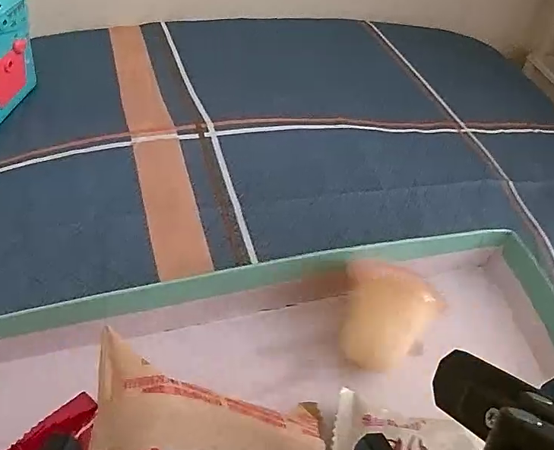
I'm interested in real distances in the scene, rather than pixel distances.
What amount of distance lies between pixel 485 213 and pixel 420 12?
28.6 cm

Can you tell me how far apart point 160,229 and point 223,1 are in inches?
10.13

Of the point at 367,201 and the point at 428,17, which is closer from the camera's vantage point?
the point at 367,201

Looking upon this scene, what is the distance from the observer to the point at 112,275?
0.653 feet

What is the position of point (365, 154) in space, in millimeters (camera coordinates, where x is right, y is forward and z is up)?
(55, 287, 45)

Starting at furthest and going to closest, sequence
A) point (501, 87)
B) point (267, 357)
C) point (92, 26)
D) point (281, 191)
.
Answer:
point (501, 87) > point (92, 26) > point (281, 191) > point (267, 357)

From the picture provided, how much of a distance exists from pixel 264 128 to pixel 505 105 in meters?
0.256

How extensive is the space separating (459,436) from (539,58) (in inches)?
20.75

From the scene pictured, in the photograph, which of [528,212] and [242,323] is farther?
[528,212]

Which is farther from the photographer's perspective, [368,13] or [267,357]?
[368,13]

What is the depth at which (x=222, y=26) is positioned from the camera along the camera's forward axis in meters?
0.379

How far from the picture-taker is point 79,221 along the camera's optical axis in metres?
0.214

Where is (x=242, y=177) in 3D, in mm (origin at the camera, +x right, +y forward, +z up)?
(-18, 252, 26)

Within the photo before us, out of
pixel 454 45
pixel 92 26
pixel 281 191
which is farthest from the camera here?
pixel 454 45

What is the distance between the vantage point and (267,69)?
33.5 cm

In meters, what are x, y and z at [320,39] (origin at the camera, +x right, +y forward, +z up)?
(0.041, 0.390, 0.165)

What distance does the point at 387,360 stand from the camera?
0.180 meters

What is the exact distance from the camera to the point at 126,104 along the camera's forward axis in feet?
0.922

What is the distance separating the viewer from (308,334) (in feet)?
0.652

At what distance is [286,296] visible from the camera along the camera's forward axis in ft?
0.658

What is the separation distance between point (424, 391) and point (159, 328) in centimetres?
12.0

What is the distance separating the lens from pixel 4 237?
20.2cm

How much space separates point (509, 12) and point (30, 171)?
0.547 metres
